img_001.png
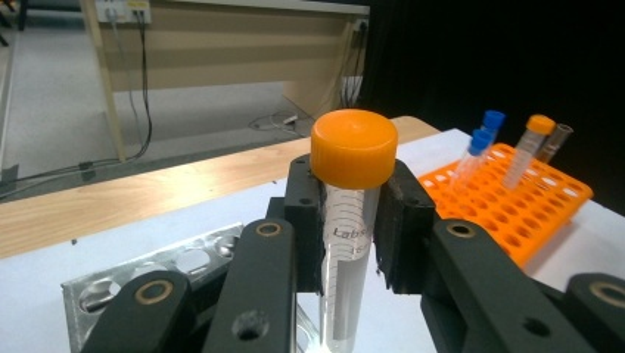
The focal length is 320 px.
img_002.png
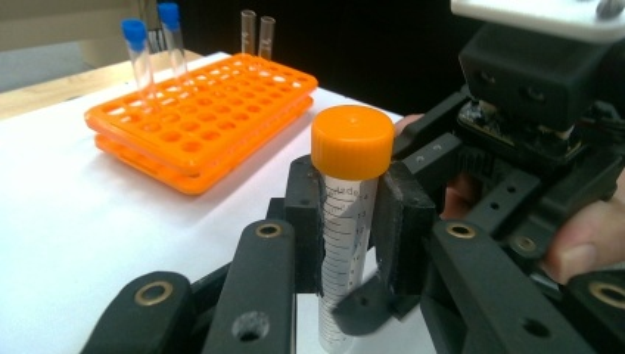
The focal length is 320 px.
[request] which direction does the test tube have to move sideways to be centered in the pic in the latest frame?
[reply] Right.
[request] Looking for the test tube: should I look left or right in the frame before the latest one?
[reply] Right.
